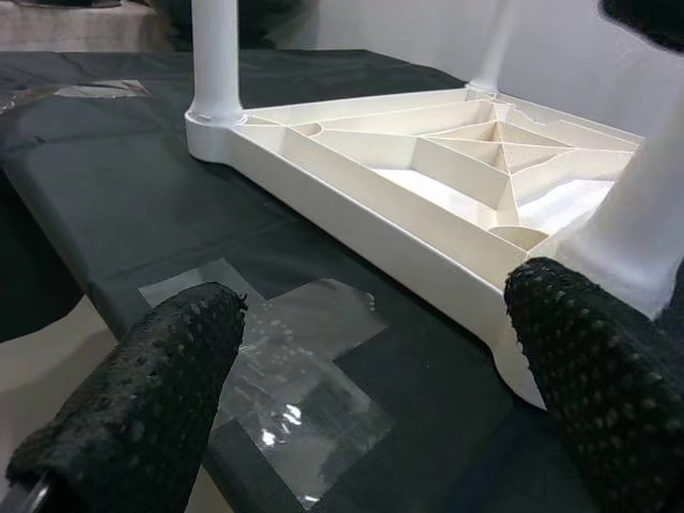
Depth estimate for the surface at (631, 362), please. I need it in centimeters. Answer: Measured from the camera, the surface at (631, 362) is 6.4 cm away.
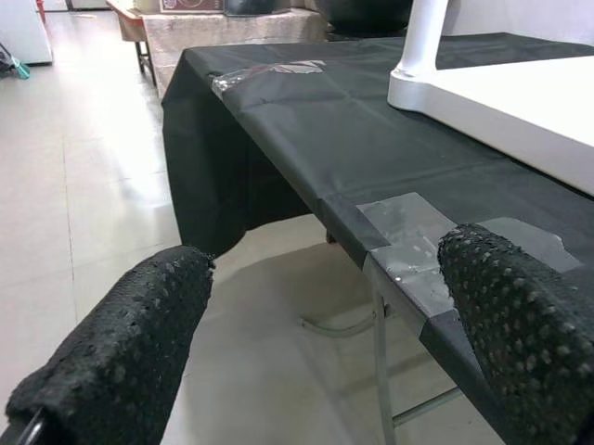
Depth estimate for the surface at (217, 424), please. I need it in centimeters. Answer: Measured from the camera, the surface at (217, 424) is 82.7 cm away.
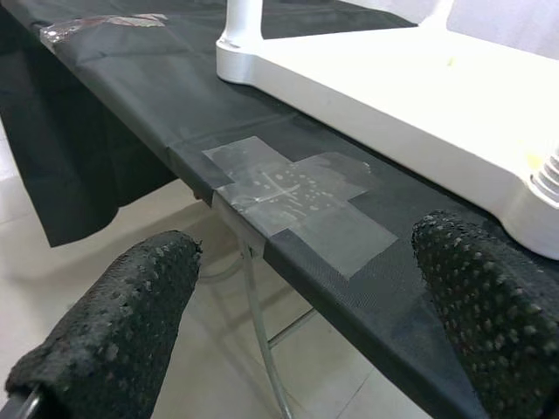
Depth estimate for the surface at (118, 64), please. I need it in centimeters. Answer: Measured from the camera, the surface at (118, 64) is 42.5 cm away.
